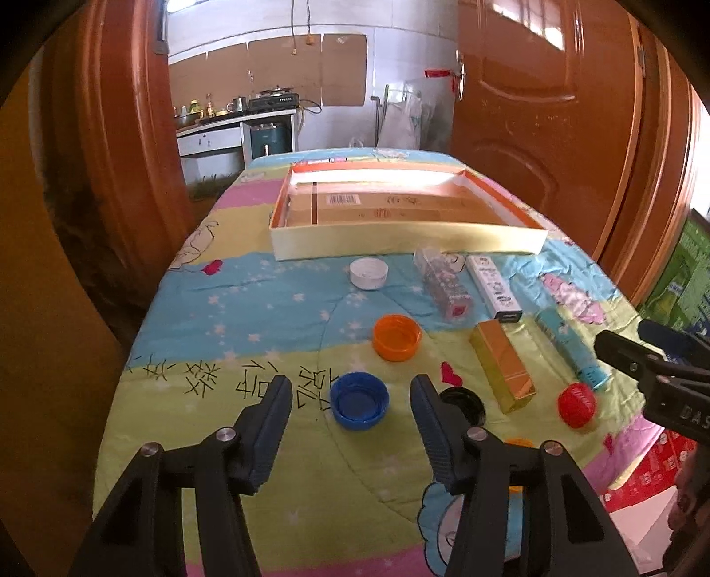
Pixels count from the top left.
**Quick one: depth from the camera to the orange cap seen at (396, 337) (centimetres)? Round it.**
17

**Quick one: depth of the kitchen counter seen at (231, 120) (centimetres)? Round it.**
123

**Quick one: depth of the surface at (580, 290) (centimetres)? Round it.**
22

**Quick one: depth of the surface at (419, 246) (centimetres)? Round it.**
24

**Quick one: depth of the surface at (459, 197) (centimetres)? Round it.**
37

